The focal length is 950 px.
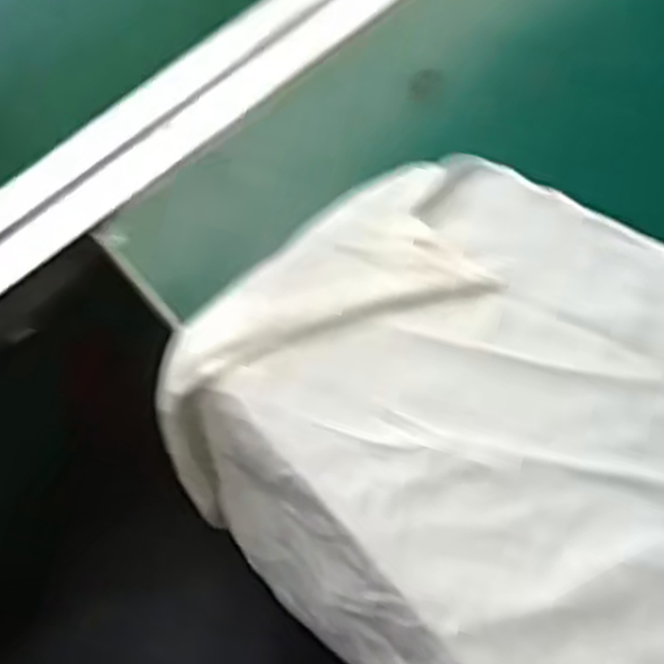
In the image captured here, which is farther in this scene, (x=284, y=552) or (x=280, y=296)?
(x=284, y=552)

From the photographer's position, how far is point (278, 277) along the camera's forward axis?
428mm

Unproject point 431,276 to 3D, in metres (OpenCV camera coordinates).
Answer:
(0.044, -0.026, 0.434)

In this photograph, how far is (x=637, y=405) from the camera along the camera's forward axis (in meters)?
0.43

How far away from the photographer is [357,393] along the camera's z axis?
16.65 inches

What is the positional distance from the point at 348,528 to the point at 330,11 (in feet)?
0.82

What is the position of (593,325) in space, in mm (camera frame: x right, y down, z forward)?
(115, -5, 437)

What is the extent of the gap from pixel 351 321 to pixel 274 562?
5.36 inches

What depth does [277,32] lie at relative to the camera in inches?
18.38

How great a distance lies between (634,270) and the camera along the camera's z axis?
1.465ft

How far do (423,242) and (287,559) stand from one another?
6.53 inches

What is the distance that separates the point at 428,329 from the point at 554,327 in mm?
56

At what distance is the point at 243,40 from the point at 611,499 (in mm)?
271

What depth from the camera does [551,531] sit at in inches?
16.22

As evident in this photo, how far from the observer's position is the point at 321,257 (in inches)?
16.96

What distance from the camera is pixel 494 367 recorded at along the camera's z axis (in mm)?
436

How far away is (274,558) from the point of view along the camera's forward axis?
0.48m

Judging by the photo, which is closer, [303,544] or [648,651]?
[648,651]

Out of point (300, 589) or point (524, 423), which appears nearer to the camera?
point (524, 423)

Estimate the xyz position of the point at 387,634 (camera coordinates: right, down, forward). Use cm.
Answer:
(2.3, 12.7, 43.3)

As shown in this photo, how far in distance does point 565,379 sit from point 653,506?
6.1 centimetres
